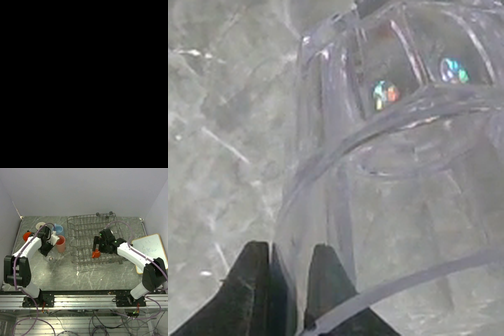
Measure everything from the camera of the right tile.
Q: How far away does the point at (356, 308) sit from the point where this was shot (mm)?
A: 98 millimetres
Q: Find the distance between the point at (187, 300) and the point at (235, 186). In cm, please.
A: 6.7 centimetres
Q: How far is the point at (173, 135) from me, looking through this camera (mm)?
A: 220 millimetres
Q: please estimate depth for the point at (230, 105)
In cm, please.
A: 21.1 centimetres
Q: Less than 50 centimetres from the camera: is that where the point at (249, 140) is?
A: Yep
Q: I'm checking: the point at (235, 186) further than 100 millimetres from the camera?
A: Yep
